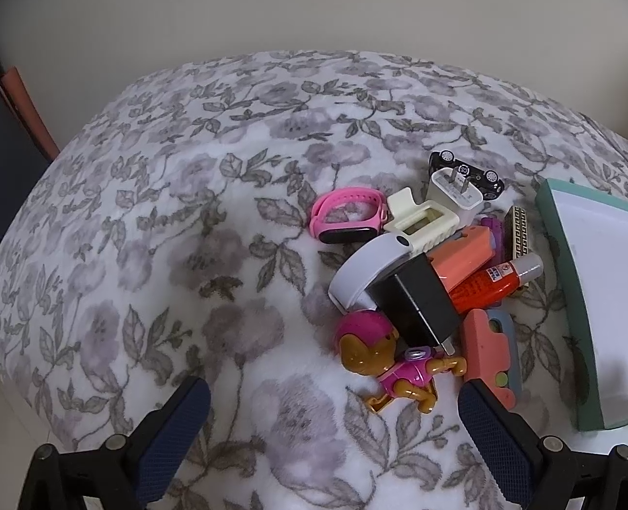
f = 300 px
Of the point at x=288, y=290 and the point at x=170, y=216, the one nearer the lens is the point at x=288, y=290.
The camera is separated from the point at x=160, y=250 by 0.259 metres.
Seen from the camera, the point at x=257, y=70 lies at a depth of 0.454 metres.
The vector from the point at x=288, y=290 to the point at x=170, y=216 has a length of 0.158 metres.
